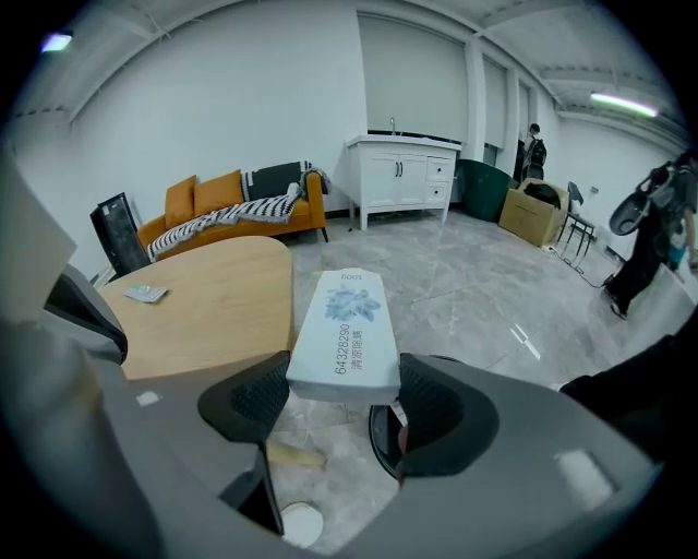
In the real world, how wide is the tissue pack? In cm, please. Reply in plain English.
=> For the tissue pack, the width is 6.0 centimeters.
i need the depth for the tissue pack
In cm, please. Reply in plain English.
=> The distance between the lens and the tissue pack is 10.4 centimeters.
